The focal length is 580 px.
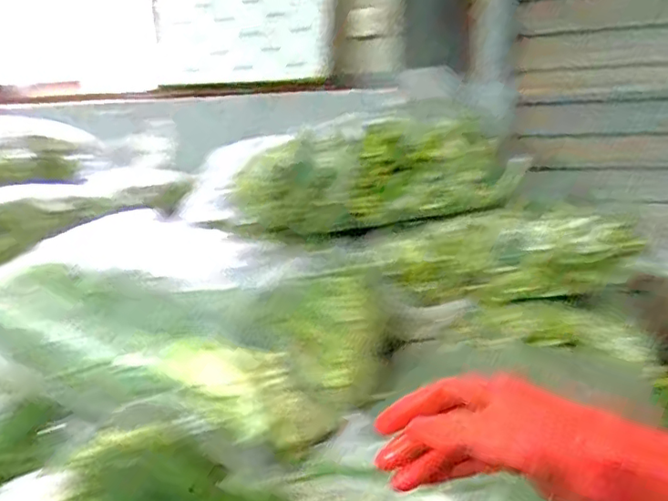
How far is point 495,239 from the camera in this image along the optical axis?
1.107m

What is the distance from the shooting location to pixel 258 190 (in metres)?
1.145

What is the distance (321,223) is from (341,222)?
4.1 cm

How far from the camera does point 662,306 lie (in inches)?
40.82

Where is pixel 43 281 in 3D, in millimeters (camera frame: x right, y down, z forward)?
(-443, 48, 879)

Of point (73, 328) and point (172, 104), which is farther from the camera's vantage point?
point (172, 104)

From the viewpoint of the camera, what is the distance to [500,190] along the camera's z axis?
3.680 ft

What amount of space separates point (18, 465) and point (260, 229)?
590 mm

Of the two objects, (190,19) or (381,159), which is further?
(190,19)

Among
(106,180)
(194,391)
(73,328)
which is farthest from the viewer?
(106,180)

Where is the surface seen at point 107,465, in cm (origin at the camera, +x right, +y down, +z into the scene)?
(-22.9, 21.8, 58.6)

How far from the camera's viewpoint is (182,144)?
72.87 inches

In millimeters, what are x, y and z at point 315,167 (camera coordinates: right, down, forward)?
(-35, -159, 1103)

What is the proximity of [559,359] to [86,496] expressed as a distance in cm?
80.2

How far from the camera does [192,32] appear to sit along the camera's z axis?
189.5 centimetres

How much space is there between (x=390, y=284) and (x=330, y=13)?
907 millimetres

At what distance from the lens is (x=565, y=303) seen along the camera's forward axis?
1107 millimetres

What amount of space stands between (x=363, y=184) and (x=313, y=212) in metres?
0.111

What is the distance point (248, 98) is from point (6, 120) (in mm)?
656

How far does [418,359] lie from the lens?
1.052 m

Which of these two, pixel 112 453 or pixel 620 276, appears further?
pixel 620 276

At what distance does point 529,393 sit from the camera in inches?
15.09

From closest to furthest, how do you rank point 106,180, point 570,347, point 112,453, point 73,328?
point 112,453, point 73,328, point 570,347, point 106,180
